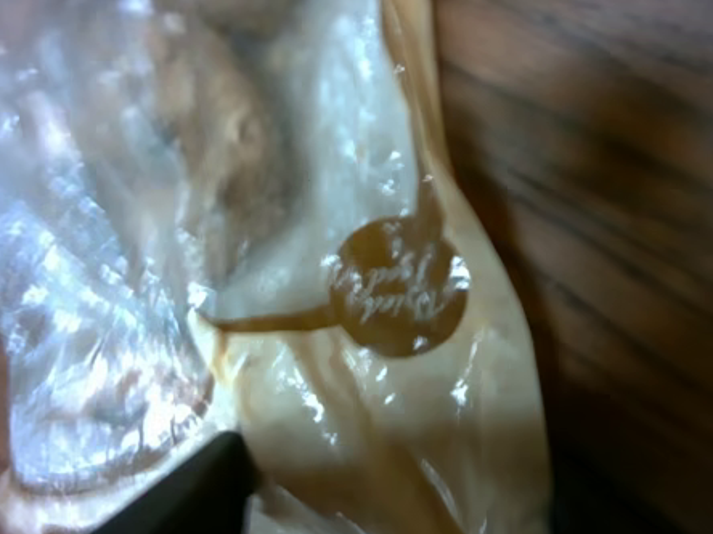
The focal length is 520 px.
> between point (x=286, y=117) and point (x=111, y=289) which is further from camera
Point (x=111, y=289)
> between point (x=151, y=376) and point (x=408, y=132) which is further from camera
Point (x=151, y=376)
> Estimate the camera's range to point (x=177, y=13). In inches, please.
4.1 inches
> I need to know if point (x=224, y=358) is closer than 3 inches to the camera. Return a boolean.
False
